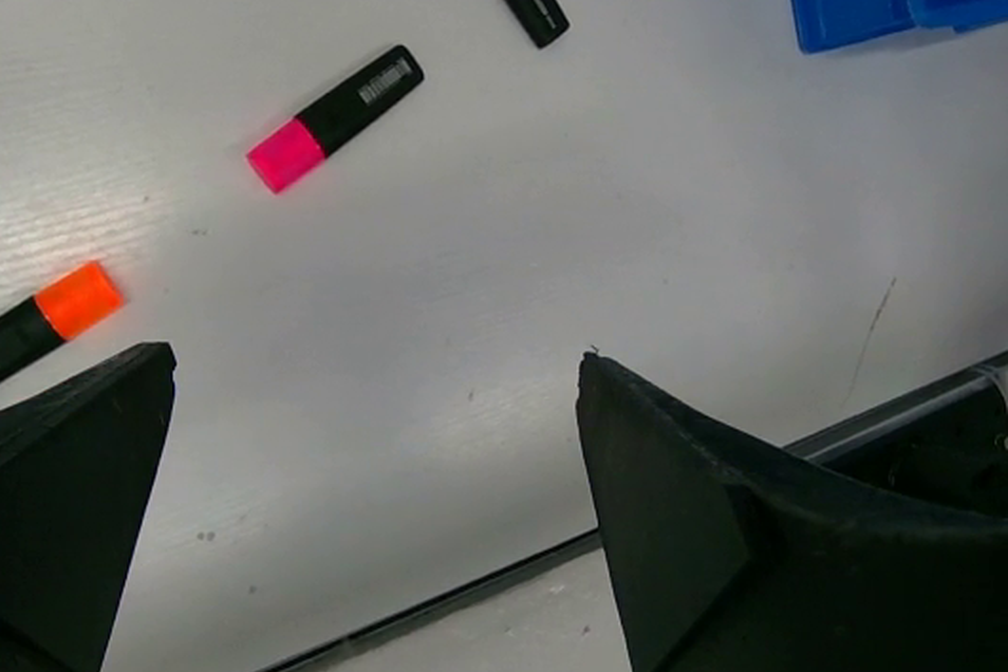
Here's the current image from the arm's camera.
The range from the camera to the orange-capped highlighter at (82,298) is 36 centimetres.
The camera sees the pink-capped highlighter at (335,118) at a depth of 39 centimetres.
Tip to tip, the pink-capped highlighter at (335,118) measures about 10 centimetres.
